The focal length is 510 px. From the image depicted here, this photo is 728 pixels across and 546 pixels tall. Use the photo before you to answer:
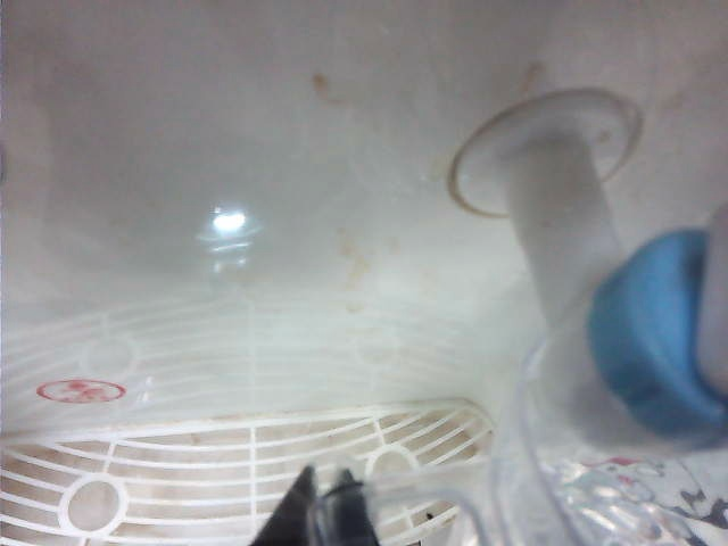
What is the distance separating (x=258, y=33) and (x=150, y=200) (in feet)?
0.130

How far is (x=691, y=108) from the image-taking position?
3.52 inches

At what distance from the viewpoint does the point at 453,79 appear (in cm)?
7.6

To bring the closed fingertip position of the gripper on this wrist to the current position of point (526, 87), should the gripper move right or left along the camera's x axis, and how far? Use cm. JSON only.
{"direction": "right", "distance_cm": 3.3}

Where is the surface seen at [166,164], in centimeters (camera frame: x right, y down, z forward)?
(-3.4, -1.8, 8.4)

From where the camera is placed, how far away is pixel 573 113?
0.086m

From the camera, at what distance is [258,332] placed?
15.1cm

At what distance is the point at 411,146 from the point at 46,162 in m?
0.058

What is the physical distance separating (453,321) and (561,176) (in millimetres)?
74

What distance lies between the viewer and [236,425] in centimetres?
22.8

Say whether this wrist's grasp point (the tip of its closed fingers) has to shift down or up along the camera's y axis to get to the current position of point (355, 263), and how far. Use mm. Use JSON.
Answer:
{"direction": "up", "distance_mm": 41}

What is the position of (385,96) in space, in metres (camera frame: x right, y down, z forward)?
(0.002, -0.027, 0.077)

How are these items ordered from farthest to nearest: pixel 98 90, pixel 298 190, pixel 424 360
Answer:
pixel 424 360
pixel 298 190
pixel 98 90

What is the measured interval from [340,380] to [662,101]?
0.148 m

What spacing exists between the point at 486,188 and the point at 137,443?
19.0 centimetres

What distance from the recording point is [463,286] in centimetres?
14.1

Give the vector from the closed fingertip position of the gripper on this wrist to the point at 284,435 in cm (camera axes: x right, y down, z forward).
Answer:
(-3.0, 3.4, 13.6)

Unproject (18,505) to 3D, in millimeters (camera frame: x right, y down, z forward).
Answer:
(-139, 90, 201)

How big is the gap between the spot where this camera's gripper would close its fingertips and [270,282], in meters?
0.049

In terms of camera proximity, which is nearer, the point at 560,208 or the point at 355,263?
the point at 560,208

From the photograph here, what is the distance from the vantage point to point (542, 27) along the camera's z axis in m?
0.071

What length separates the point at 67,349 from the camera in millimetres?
144

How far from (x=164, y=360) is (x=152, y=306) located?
0.125 ft

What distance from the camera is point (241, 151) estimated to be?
0.083m

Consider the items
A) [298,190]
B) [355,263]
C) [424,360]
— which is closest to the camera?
[298,190]

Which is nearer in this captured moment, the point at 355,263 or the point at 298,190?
the point at 298,190
